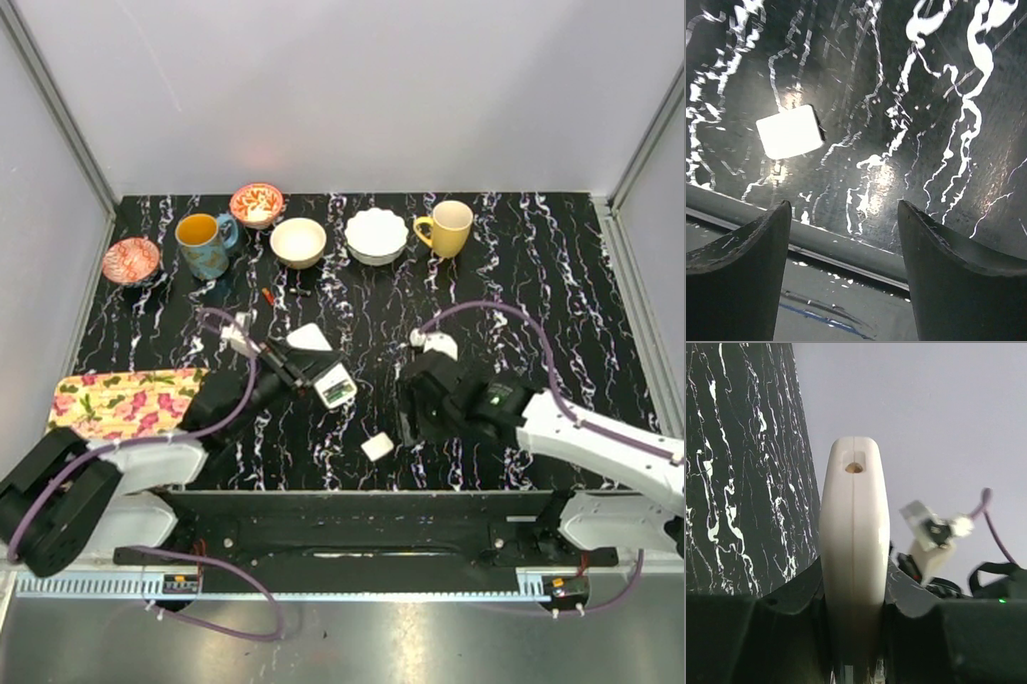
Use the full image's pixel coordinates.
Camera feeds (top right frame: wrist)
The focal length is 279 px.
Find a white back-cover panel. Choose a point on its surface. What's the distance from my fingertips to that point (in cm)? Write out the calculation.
Where the fingertips would meet: pixel (845, 209), depth: about 14.9 cm
White back-cover panel: pixel (789, 131), depth: about 22.8 cm
Forward = object depth - fingertip depth = 22.8 - 14.9 = 7.9 cm
Right of the fingertips: about -4.7 cm
Down from the fingertips: about -5.4 cm
Straight-line distance = sqrt(forward^2 + right^2 + down^2) = sqrt(7.9^2 + (-4.7)^2 + (-5.4)^2) = 10.7 cm
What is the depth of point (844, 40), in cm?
20.0
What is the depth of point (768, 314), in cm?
10.7
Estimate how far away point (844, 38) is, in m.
0.200
